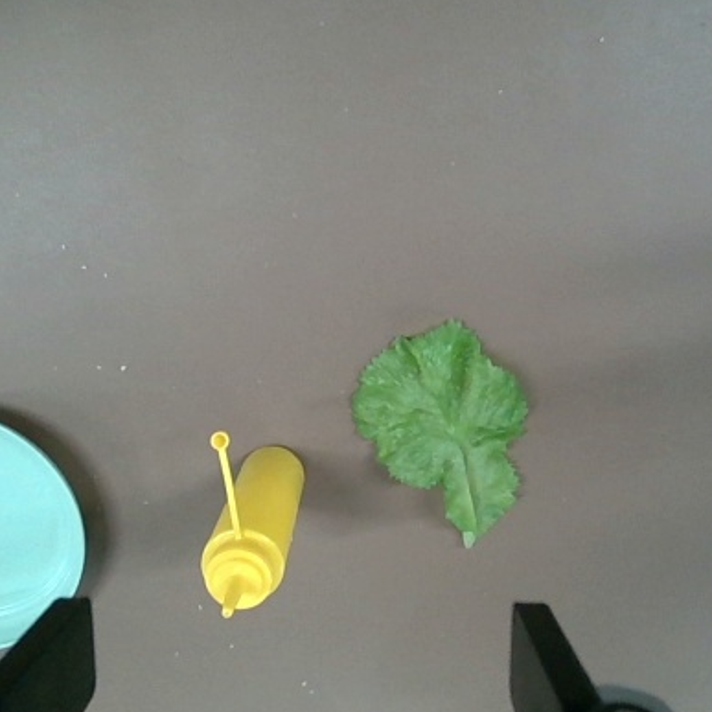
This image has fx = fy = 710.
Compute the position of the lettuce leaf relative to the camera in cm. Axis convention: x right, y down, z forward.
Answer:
(5.9, 3.7, 51.3)
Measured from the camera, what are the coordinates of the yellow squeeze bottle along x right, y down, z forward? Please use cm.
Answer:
(-6.2, 11.0, 39.1)
